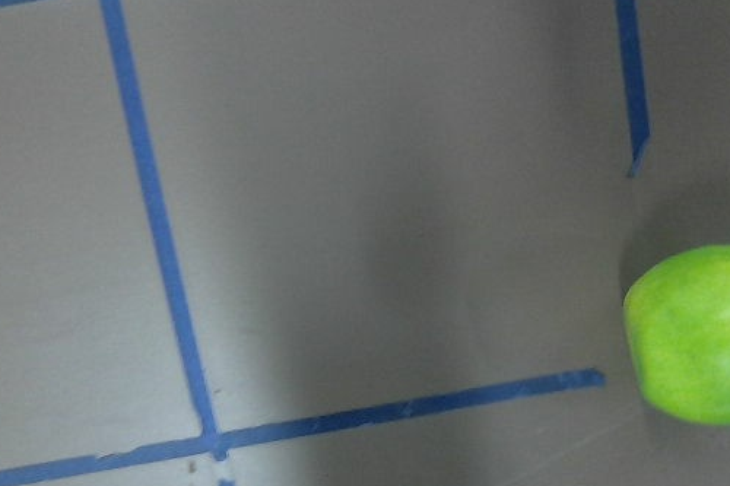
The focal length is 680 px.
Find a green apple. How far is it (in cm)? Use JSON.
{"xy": [710, 315], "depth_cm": 29.2}
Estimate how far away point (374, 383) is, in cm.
35.4
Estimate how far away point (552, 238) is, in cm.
34.3
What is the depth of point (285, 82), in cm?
33.3
